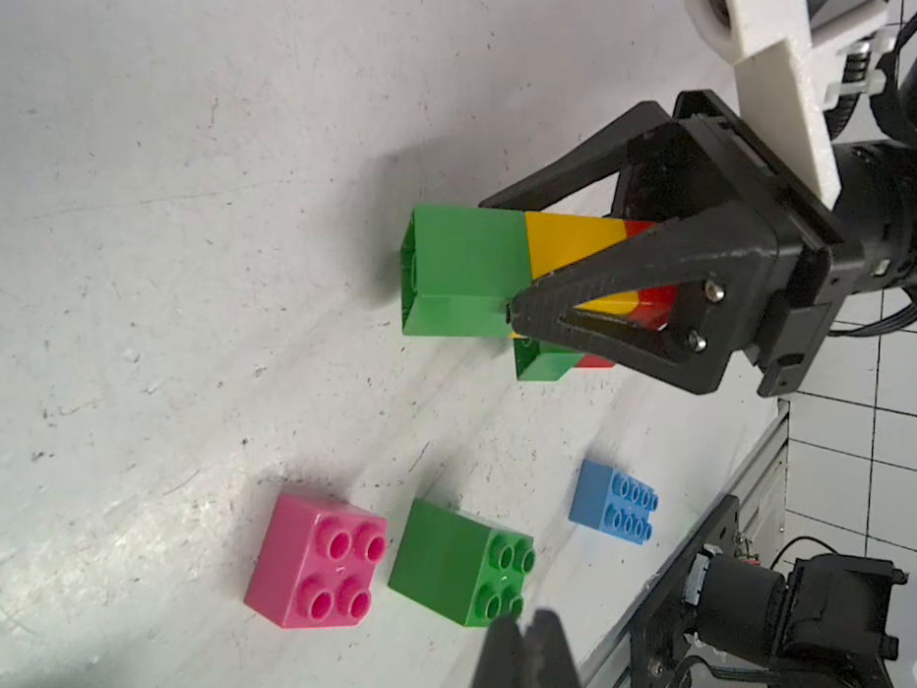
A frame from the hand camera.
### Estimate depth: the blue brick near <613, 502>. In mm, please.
362

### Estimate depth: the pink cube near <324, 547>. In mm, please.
195

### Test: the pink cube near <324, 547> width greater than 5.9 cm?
Nope.

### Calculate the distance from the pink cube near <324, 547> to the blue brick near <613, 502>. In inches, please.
8.2

